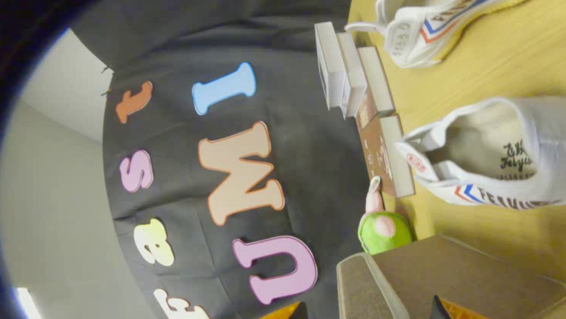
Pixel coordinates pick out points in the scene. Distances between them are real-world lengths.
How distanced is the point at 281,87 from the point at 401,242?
797 mm

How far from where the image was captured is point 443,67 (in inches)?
9.53

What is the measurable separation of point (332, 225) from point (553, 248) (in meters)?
0.824

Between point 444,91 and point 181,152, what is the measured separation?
3.405ft

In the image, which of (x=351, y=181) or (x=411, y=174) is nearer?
(x=411, y=174)

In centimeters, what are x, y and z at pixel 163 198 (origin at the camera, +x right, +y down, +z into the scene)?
(-56.9, 16.1, 106.7)

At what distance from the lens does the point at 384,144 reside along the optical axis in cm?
44.6

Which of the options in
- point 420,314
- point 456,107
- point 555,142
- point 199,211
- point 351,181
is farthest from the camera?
point 199,211

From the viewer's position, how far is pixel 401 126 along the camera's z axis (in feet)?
1.403

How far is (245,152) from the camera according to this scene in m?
0.994

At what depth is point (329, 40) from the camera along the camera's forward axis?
19.57 inches

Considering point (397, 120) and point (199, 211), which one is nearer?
point (397, 120)

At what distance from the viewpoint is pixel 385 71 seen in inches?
17.61

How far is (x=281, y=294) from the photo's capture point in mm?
907

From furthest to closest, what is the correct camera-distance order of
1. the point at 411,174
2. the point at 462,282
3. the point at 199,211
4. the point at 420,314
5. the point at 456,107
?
the point at 199,211
the point at 411,174
the point at 456,107
the point at 462,282
the point at 420,314

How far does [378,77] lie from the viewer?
0.458m

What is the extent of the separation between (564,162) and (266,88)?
1017 mm

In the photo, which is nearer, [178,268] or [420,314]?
[420,314]

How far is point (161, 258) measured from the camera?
3.464 feet

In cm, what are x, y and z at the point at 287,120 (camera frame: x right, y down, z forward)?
(1.1, -17.0, 96.6)

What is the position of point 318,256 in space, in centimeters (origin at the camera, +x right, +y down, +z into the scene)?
(12.4, 42.2, 88.9)

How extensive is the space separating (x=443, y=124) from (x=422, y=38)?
113mm

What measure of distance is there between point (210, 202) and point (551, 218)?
3.436 feet
